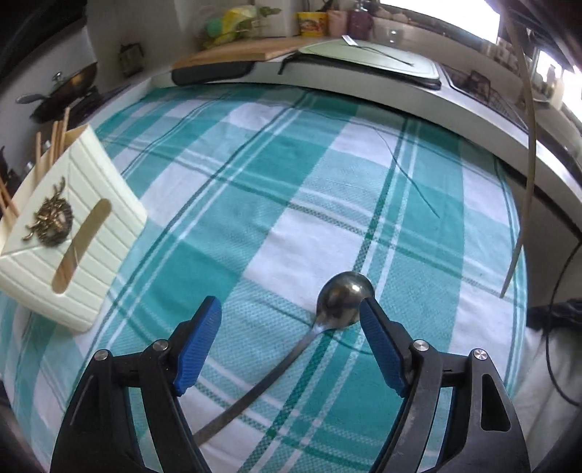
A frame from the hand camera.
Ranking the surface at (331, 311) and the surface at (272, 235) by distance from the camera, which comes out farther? The surface at (272, 235).
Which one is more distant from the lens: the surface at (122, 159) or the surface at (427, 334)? The surface at (122, 159).
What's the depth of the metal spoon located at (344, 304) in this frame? 13.5 cm.
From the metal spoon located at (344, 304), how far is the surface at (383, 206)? 10.9 cm.
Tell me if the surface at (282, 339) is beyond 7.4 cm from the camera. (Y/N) Y.
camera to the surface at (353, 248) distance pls 17.7 cm.
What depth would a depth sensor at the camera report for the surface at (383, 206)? 19.7 cm.
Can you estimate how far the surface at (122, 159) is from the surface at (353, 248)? 37.3 cm.
